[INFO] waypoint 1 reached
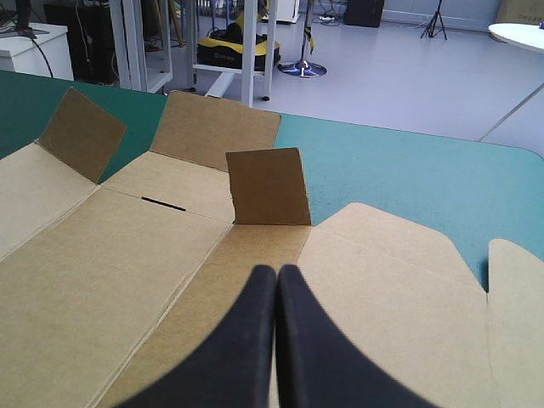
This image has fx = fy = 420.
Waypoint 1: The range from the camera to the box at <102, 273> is 0.400 m.
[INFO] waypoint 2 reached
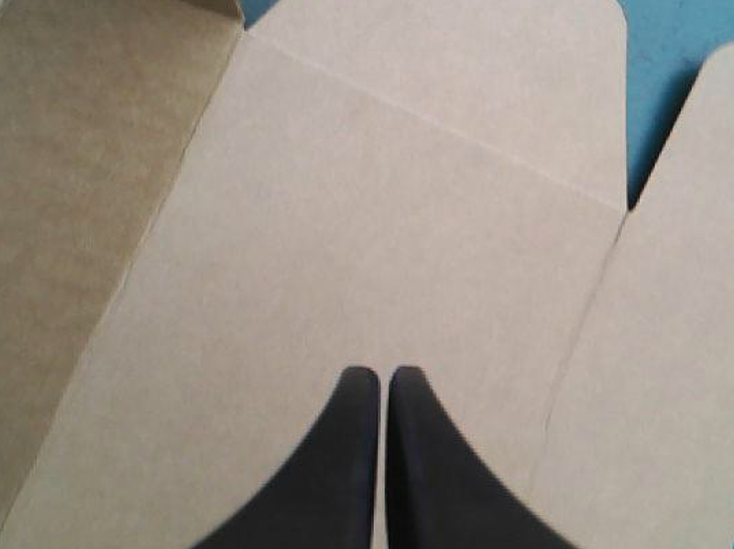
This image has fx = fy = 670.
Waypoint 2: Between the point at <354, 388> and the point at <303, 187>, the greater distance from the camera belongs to the point at <303, 187>.
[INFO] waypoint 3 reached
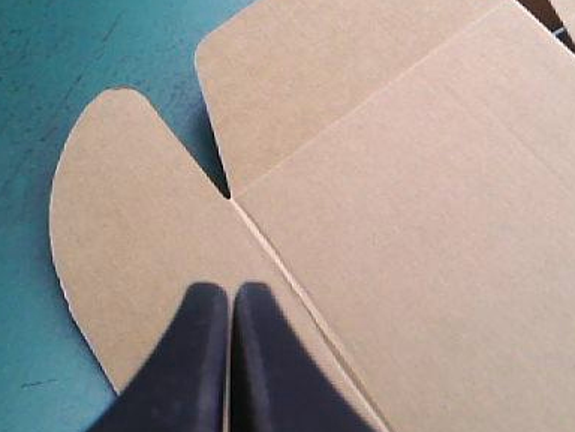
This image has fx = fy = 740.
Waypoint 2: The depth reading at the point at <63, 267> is 0.268 m.
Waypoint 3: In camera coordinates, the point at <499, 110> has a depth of 0.380 m.
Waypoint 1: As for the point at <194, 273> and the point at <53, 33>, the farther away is the point at <53, 33>.
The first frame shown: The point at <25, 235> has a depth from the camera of 0.434 m.
